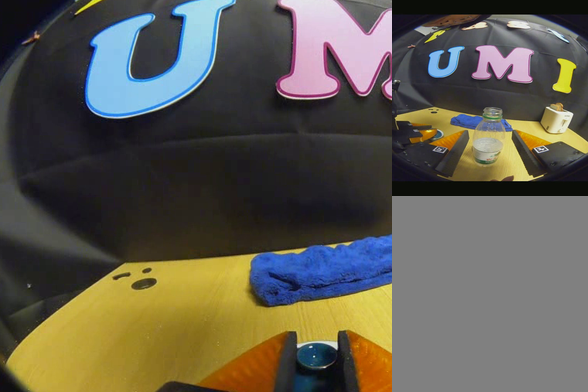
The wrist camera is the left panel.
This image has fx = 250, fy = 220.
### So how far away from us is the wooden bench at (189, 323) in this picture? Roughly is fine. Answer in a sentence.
Along the camera's viewing axis, the wooden bench at (189, 323) is 302 millimeters out.

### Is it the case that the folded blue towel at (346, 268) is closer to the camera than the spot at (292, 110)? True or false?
True

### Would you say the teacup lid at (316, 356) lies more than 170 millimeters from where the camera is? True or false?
False

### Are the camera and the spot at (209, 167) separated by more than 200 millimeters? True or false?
True

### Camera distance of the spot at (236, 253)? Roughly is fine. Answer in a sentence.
The camera is separated from the spot at (236, 253) by 548 millimeters.

